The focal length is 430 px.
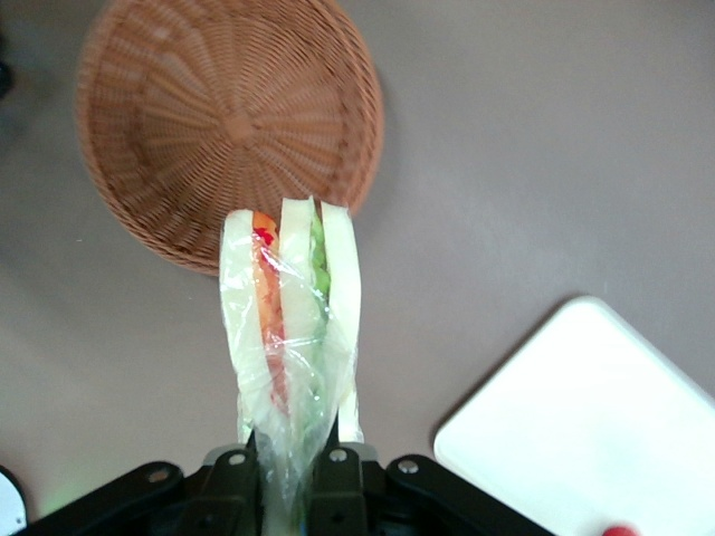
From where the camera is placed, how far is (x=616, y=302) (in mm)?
484

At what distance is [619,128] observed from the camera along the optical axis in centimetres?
44.5

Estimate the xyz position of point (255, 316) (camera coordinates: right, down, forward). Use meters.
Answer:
(-0.036, 0.014, 0.147)

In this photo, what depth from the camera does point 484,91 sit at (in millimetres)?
443

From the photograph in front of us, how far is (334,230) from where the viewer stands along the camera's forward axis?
0.567 ft

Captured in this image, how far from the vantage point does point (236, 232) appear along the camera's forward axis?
0.167 m

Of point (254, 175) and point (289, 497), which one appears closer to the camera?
point (289, 497)

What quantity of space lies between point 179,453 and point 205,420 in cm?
6.1

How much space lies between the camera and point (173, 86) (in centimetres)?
43.9

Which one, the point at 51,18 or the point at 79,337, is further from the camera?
the point at 79,337

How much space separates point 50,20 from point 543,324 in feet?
2.027

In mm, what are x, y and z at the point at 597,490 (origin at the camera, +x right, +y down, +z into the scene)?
(292, 268, 531)

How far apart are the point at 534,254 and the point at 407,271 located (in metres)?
0.141

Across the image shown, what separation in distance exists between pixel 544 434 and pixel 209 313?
1.394 feet

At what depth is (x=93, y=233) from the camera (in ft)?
1.612

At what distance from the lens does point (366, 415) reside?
52.6 centimetres

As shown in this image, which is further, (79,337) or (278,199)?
(79,337)

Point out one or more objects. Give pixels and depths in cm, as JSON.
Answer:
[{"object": "sandwich", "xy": [294, 324], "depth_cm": 14.5}, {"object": "empty basket", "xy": [223, 123], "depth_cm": 44.4}]
